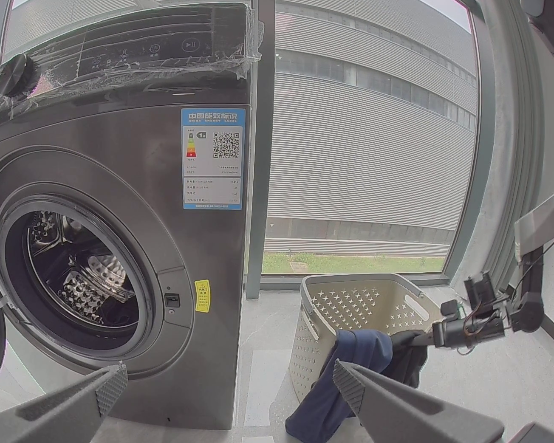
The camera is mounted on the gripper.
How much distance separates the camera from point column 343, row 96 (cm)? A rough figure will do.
Around 98 cm

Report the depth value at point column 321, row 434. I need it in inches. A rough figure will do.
Around 16 in

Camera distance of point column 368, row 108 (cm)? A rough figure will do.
Around 102 cm

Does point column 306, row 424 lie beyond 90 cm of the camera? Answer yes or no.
No

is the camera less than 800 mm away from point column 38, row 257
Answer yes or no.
Yes

